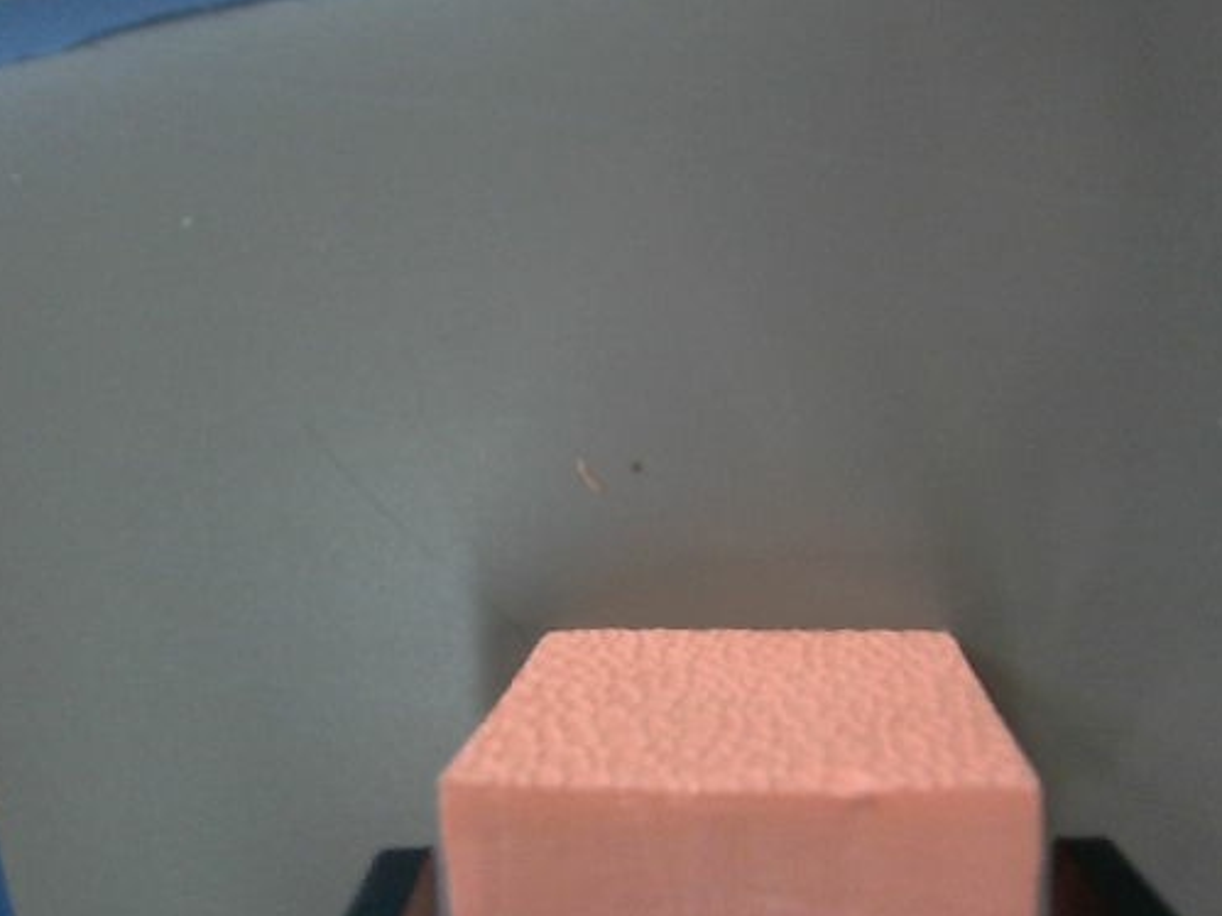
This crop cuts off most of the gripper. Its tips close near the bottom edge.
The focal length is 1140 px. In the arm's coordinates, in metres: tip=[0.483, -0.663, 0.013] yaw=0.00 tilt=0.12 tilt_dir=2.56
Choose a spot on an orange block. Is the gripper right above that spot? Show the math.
Orange block: pixel (728, 841)
Spot straight below the gripper: (739, 880)
Error right in the picture ≈ 0.001 m
Error up in the picture ≈ 0.023 m
Picture right, in the arm's axes = (cos(yaw), sin(yaw)) = (cos(0.00), sin(0.00)) = (1.000, 0.000)
Picture up, in the arm's axes = (-sin(yaw), cos(yaw)) = (0.000, 1.000)
Move = error right × picture right + error up × picture up = 0.001 × (1.000, 0.000) + 0.023 × (0.000, 1.000) = (0.001, 0.023) m
Target = tip + move = (0.483, -0.663) + (0.001, 0.023) = (0.484, -0.640) m
Length of the move = √(0.001² + 0.023²) = 0.023 m
Lined up (within 0.02 m)? 0.023 ≥ 0.02, so no
